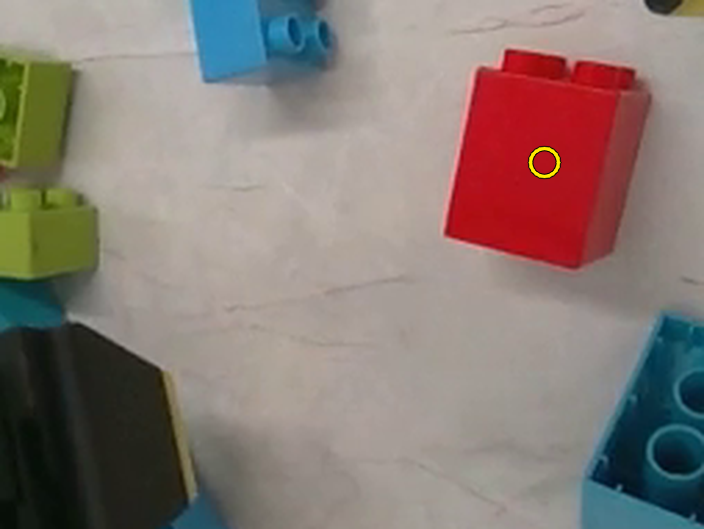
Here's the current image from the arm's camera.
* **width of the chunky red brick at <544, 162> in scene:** 4 centimetres
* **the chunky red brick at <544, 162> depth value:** 23 centimetres
